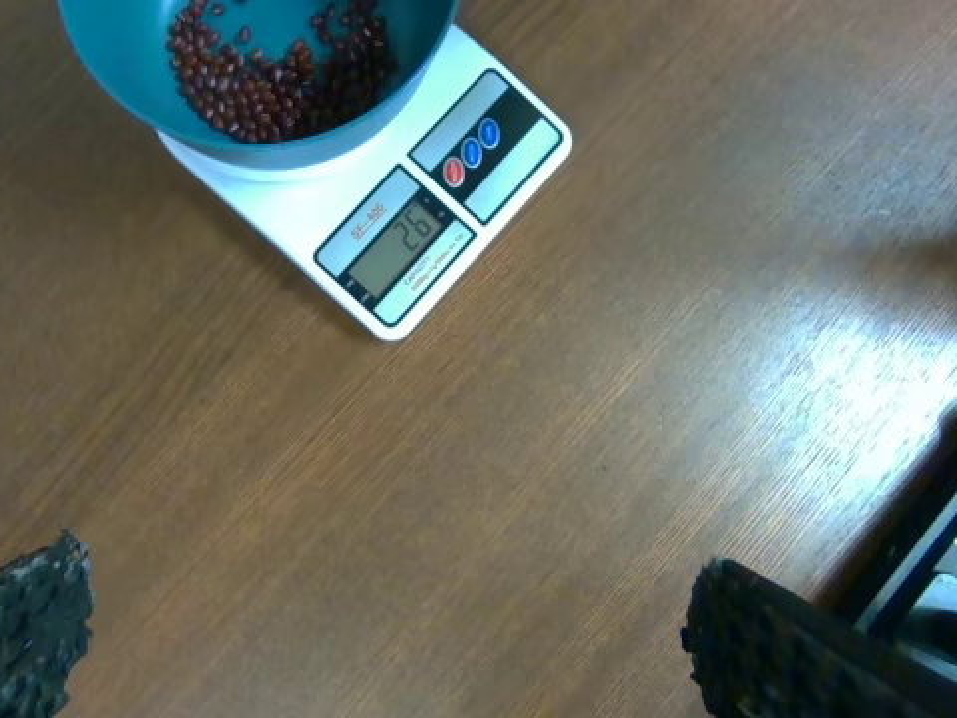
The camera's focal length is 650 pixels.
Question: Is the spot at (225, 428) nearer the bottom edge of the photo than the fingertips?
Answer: No.

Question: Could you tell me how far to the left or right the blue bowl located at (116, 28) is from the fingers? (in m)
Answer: 0.128 metres to the left, approximately.

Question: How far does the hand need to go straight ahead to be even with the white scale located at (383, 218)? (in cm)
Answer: Around 26.2 centimetres forward.

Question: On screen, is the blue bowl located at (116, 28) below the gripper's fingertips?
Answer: No.

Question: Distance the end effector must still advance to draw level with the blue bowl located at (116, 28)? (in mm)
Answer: Approximately 255 millimetres.

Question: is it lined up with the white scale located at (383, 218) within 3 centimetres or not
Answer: Yes

